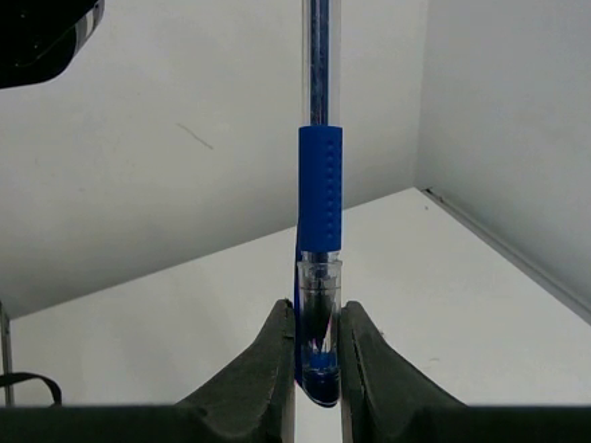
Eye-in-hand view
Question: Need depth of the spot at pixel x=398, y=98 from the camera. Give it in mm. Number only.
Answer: 979

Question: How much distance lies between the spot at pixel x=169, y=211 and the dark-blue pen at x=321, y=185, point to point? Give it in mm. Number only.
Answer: 798

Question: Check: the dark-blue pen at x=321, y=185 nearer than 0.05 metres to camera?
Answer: no

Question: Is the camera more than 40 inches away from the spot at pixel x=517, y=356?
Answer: no

